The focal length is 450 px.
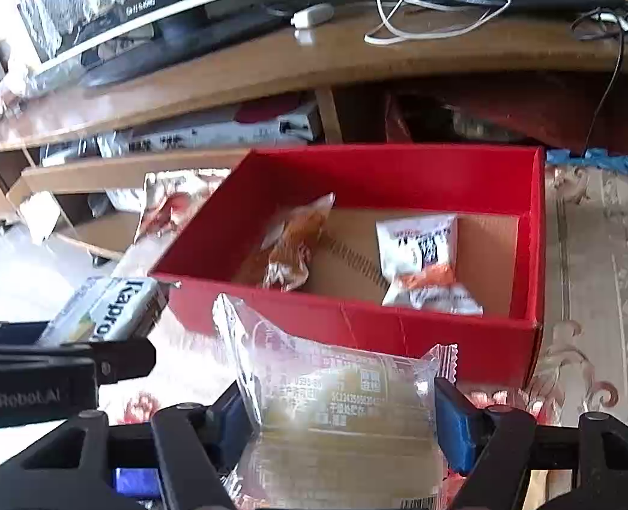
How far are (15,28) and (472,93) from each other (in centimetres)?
99.4

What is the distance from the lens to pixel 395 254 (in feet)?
1.157

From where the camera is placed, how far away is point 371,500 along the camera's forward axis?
0.108 m

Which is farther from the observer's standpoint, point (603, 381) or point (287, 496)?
point (603, 381)

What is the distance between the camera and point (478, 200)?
0.376m

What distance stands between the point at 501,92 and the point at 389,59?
0.153 metres

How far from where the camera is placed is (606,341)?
0.839 feet

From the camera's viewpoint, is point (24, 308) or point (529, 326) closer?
point (529, 326)

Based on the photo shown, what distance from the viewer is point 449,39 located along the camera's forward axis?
39.3 centimetres

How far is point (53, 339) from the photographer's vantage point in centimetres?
19.1

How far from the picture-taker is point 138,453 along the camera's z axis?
0.265 ft

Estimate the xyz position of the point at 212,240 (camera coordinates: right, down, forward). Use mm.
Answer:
(-90, -13, 391)

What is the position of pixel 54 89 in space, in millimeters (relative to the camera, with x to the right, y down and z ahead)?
(-659, -426, 944)

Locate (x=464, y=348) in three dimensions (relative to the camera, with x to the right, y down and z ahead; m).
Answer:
(0.087, 0.054, 0.244)

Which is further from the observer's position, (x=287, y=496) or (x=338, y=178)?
(x=338, y=178)

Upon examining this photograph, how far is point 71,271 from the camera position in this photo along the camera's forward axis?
1.086 metres

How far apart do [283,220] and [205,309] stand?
0.495 feet

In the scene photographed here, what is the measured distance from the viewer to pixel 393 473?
0.110 meters

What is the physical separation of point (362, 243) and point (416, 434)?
0.940ft

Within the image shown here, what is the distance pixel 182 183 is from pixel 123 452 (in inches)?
20.07

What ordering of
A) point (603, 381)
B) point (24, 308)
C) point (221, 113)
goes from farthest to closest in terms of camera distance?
point (24, 308)
point (221, 113)
point (603, 381)

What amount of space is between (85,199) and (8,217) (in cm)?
54.4

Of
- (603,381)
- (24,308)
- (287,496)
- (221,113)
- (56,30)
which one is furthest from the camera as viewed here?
(24,308)
